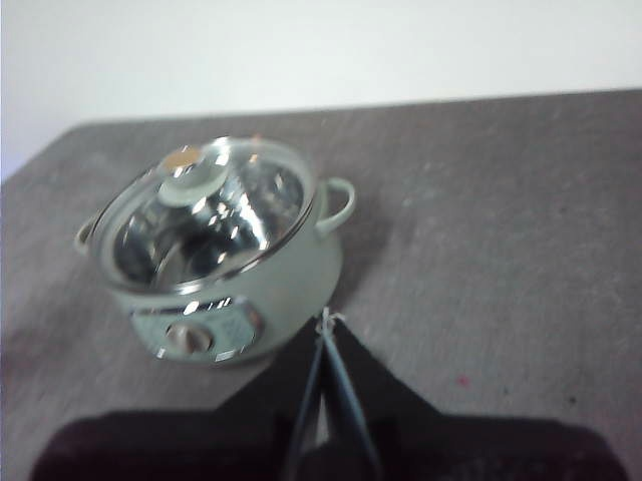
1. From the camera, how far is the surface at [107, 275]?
Somewhere near 43.1cm.
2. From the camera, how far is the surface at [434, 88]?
Somewhere near 78.8cm.
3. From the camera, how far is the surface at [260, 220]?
Somewhere near 55.9cm.
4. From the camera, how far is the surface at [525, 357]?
Somewhere near 41.7cm.
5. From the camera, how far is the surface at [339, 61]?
Somewhere near 80.9cm.
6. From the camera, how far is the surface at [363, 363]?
Somewhere near 10.0cm.
